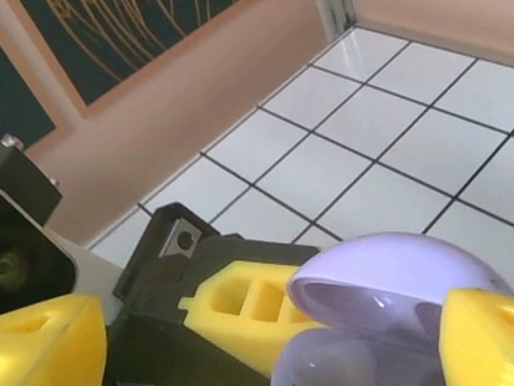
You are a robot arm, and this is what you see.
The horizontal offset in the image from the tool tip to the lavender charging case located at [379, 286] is 1.9 cm right.
